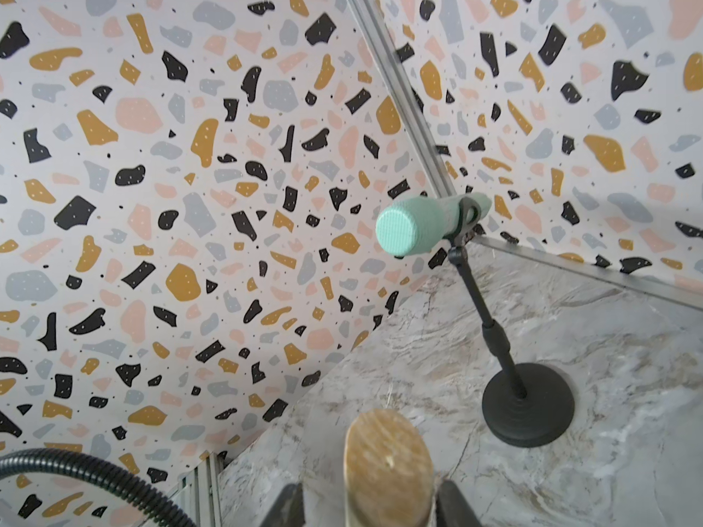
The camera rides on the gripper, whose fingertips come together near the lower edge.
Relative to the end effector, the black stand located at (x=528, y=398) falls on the right.
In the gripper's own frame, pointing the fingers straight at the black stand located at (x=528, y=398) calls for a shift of 8.1 inches right and 9.6 inches down.
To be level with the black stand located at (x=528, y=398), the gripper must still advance 12.3 inches.
